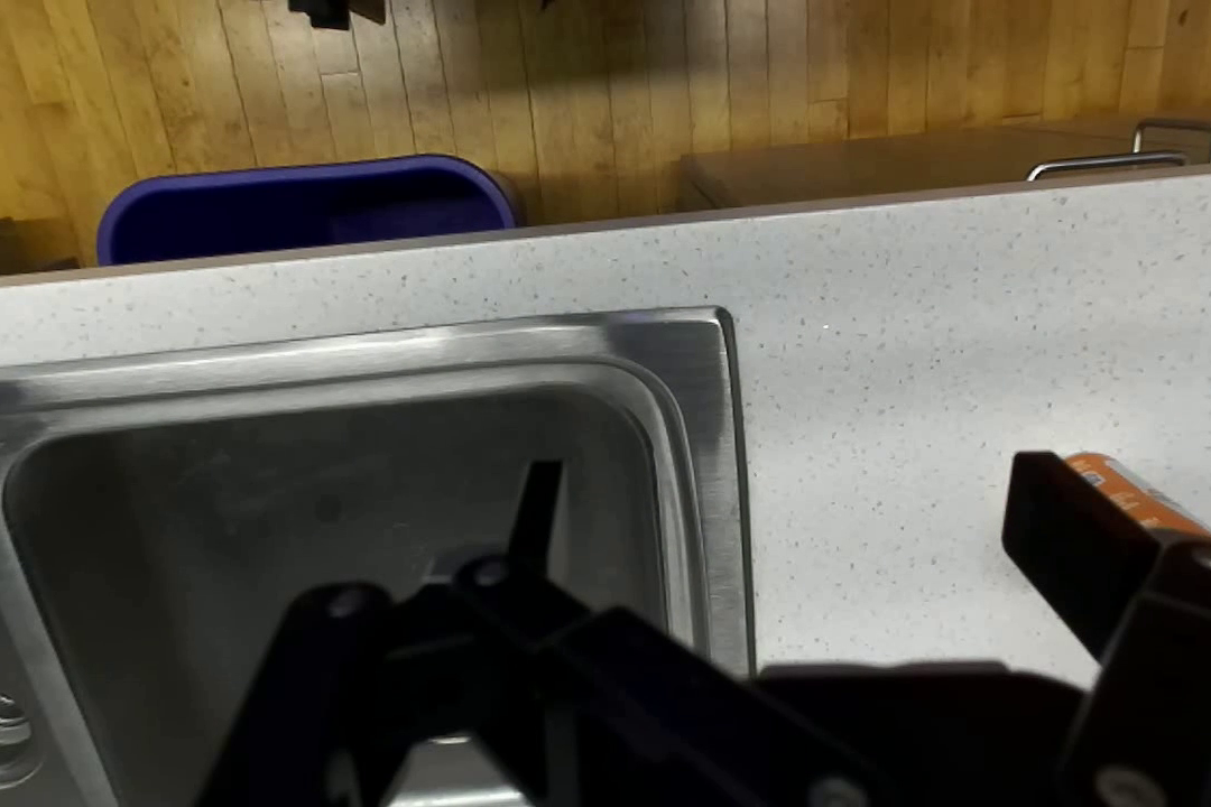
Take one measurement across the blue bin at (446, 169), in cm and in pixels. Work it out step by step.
Real size ≈ 38.2 cm
Edge pixels: (98, 224), (501, 188)
Size in the image = sqrt((501 - 98)^2 + (224 - 188)^2) = 405 px
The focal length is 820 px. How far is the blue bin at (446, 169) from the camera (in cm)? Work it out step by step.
Depth = focal length * real size / size in the image = 820 * 38.2 / 405 = 77.3 cm
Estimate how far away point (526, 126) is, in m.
1.310
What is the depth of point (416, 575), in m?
0.625
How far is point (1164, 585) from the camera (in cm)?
11.2
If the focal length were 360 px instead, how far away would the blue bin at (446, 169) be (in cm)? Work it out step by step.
Depth = focal length * real size / size in the image = 360 * 38.2 / 405 = 34.0 cm
